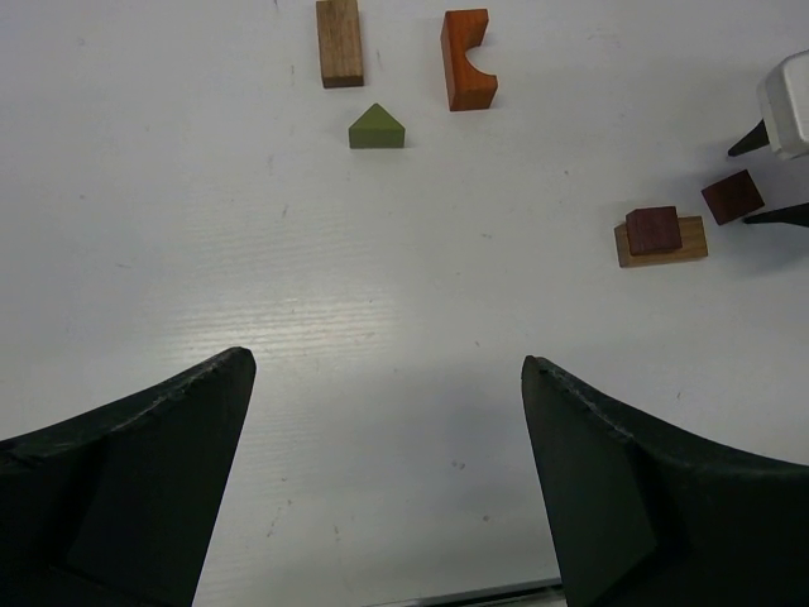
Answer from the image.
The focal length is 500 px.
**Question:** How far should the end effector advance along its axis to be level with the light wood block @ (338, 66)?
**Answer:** ~26.9 cm

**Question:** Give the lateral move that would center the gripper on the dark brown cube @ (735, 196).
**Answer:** 24.4 cm right

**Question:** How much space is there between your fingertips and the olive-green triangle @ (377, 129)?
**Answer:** ~22.7 cm

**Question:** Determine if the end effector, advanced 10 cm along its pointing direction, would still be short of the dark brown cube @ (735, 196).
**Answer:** Yes

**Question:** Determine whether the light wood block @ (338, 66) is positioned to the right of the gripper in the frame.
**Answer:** No

